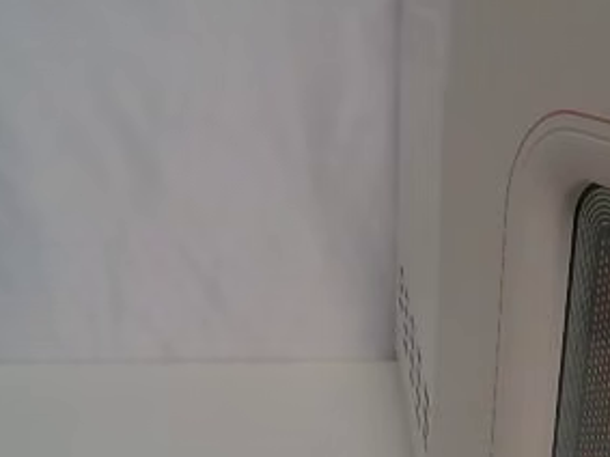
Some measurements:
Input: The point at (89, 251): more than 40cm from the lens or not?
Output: yes
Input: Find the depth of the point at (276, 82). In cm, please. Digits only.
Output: 52.7
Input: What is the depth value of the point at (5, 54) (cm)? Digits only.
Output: 53.0
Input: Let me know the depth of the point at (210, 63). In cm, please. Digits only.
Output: 52.6
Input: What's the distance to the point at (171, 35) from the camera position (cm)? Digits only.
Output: 52.2
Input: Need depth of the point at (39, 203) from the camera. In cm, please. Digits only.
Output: 55.5
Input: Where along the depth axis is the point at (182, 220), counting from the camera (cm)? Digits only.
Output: 55.4
